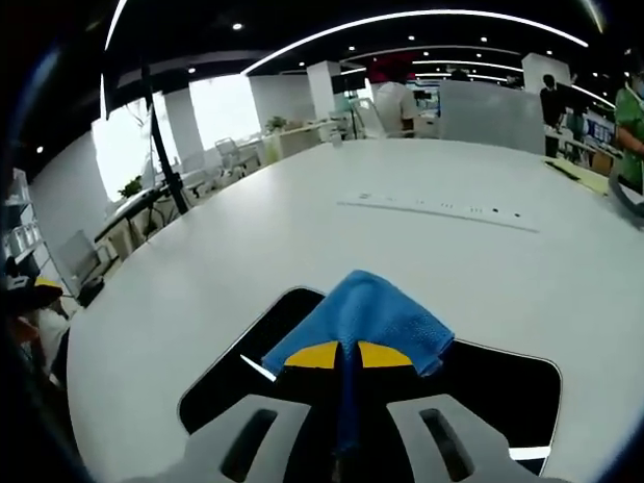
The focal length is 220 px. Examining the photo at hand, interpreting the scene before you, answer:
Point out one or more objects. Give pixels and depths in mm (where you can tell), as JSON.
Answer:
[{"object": "white table", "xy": [303, 240], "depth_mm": 266}, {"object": "dark mirror", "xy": [490, 385]}, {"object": "blue cleaning cloth", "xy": [360, 314], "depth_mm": 124}]

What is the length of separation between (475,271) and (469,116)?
0.776 m

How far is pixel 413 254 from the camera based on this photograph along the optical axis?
0.658 ft

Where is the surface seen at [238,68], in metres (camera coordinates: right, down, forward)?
(-1.984, -3.955, 3.590)

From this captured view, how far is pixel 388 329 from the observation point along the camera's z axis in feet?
0.363

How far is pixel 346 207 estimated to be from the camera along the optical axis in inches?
12.50

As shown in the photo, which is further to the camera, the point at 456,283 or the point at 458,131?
the point at 458,131

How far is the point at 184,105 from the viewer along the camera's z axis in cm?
322.5

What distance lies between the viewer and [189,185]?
3.642 m

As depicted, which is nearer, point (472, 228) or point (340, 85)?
point (472, 228)

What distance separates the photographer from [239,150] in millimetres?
3610

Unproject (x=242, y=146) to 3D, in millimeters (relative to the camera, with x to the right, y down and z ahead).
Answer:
(-1502, -1780, 3660)

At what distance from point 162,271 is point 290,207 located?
9.71 inches

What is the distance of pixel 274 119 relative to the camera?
3554 millimetres

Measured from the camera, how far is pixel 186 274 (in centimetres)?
26.4

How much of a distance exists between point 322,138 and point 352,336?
181.42 inches

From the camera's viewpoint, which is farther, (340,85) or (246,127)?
(246,127)

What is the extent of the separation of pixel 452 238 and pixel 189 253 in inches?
14.74
